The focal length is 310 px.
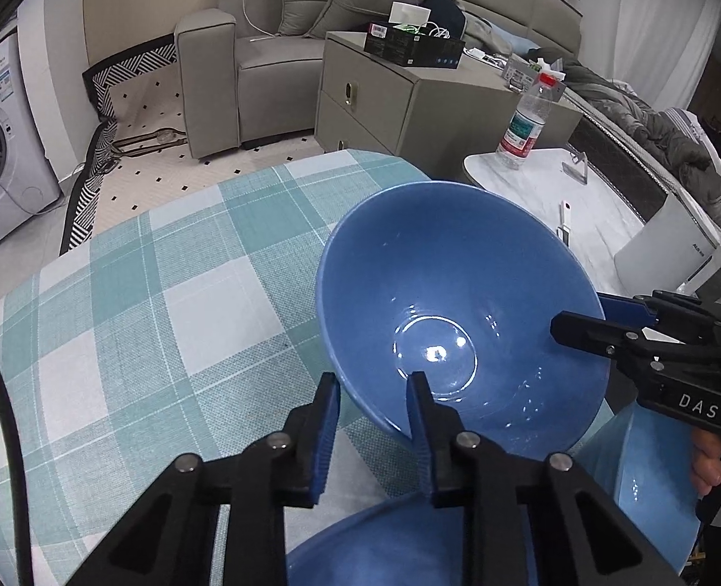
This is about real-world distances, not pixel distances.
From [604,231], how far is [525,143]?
273 millimetres

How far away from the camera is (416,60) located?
455 mm

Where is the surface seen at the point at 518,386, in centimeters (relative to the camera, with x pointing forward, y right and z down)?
(17.1, 9.9, 5.9)

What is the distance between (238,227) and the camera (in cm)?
25.2

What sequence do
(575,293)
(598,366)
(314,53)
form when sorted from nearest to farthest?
(598,366) → (575,293) → (314,53)

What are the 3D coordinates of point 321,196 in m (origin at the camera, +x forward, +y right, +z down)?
(0.286, -0.038, -0.092)

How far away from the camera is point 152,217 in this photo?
0.803 feet

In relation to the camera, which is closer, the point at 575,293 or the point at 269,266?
the point at 575,293

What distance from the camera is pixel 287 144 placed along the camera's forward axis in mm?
1078

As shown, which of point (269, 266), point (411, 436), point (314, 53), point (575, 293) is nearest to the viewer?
point (411, 436)

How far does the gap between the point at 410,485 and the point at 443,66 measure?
0.70m

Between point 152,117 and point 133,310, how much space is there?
1606 millimetres

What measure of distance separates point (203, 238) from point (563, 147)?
43.30 inches

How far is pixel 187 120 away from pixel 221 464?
108.9cm

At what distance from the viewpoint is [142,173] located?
0.91m

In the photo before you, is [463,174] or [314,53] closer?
[463,174]

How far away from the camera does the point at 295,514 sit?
14.6 cm

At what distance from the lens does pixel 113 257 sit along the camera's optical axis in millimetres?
216

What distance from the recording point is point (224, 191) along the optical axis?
0.896ft

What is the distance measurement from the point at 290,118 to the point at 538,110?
2.813ft

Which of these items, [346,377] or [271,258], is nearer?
[346,377]

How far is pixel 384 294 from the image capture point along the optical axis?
19.0 centimetres

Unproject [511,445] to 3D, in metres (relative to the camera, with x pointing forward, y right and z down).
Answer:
(0.131, 0.077, 0.078)
